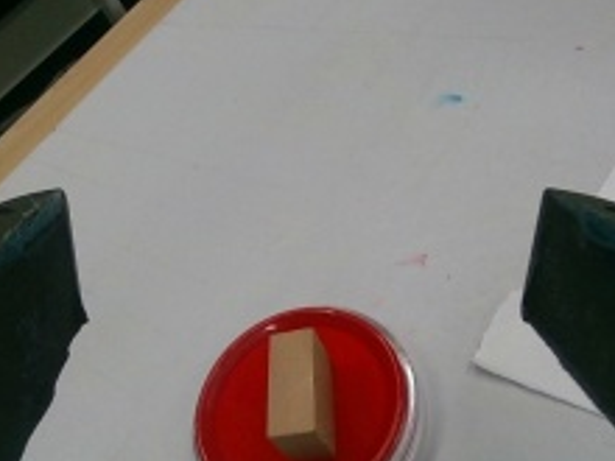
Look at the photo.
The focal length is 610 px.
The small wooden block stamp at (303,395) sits 17.7 centimetres from the camera.
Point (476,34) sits 32.3 centimetres from the camera.
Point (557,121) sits 26.5 centimetres from the camera.
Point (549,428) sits 18.6 centimetres from the camera.
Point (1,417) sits 7.5 centimetres from the camera.
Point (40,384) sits 8.7 centimetres from the camera.
